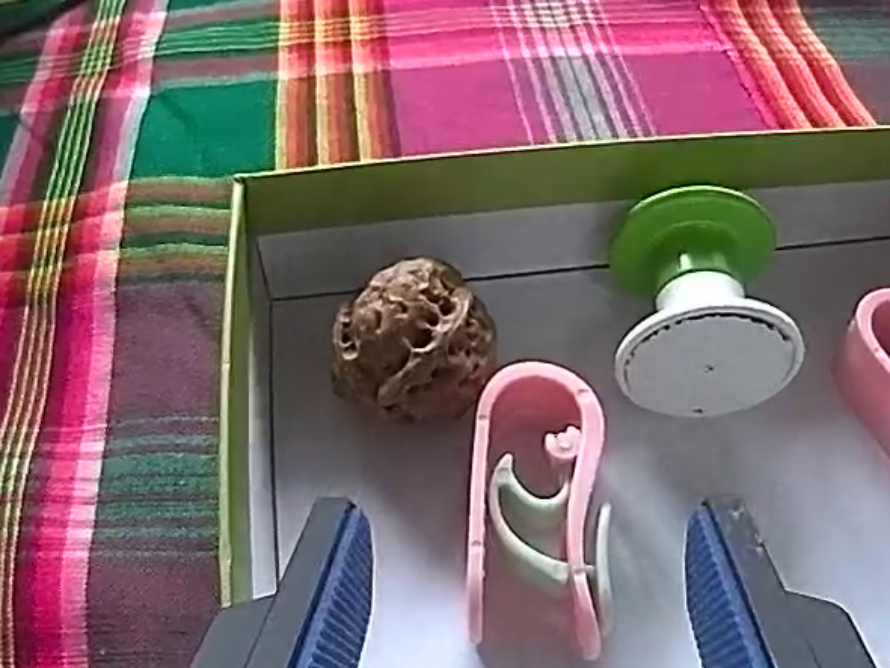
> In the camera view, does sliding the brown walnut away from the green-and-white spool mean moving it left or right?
left
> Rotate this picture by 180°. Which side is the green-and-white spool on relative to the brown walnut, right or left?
left
